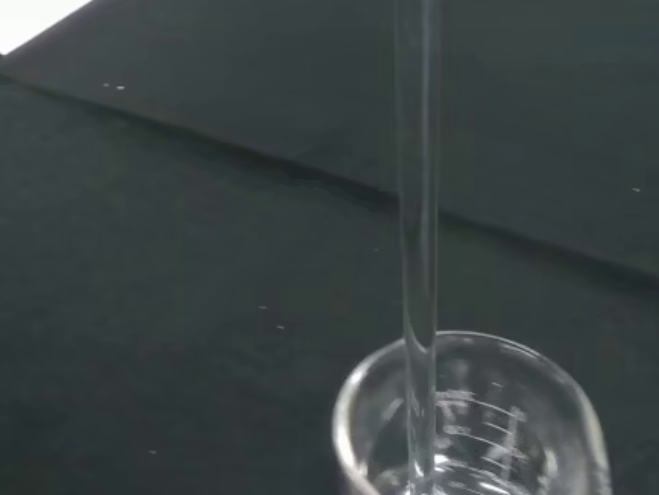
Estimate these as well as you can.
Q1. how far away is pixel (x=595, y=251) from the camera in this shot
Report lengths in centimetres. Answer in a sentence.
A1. Pixel (x=595, y=251) has a depth from the camera of 43.8 cm.

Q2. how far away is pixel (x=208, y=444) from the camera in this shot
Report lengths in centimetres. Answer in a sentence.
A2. Pixel (x=208, y=444) has a depth from the camera of 35.9 cm.

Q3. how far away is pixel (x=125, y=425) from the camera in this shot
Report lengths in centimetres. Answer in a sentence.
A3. Pixel (x=125, y=425) has a depth from the camera of 36.6 cm.

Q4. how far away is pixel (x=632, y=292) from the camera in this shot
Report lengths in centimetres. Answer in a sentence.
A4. Pixel (x=632, y=292) has a depth from the camera of 41.7 cm.

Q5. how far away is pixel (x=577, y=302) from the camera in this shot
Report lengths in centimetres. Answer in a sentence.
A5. Pixel (x=577, y=302) has a depth from the camera of 41.3 cm.

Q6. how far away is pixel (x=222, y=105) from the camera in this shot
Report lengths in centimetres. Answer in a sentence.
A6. Pixel (x=222, y=105) has a depth from the camera of 53.7 cm.

